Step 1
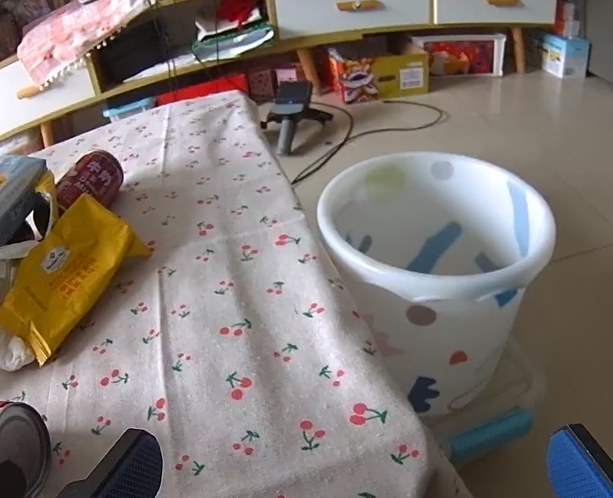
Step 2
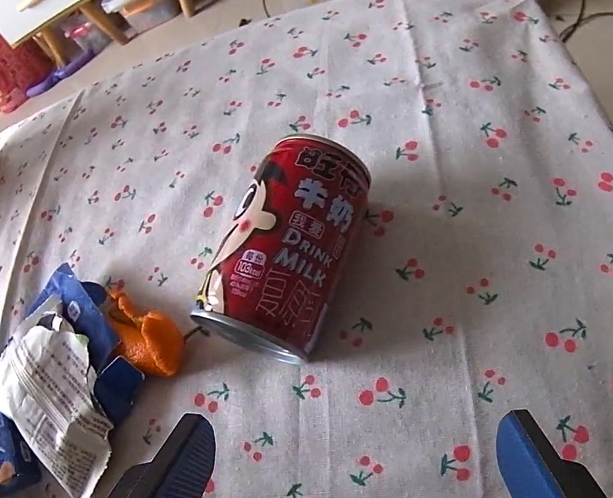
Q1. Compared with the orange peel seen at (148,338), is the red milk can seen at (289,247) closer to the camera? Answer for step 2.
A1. Yes.

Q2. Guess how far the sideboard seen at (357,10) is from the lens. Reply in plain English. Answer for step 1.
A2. 1153 mm, roughly.

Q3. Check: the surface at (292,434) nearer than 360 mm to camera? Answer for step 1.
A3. Yes.

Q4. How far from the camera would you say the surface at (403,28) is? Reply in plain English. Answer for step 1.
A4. Roughly 1207 mm.

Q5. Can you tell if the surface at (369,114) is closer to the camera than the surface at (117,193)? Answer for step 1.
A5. No.

